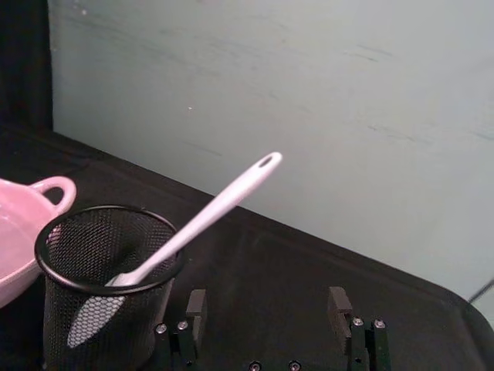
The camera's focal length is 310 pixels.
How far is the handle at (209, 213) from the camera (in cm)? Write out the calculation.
Physical size: about 12.9 cm
Edges: (133, 278), (280, 154)
Size in pixels = sqrt((280 - 133)^2 + (278 - 154)^2) = 192 px
Distance = focal length * physical size / size in pixels = 310 * 12.9 / 192 = 20.8 cm
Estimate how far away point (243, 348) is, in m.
0.28
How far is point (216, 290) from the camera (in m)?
0.33
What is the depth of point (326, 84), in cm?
66.5
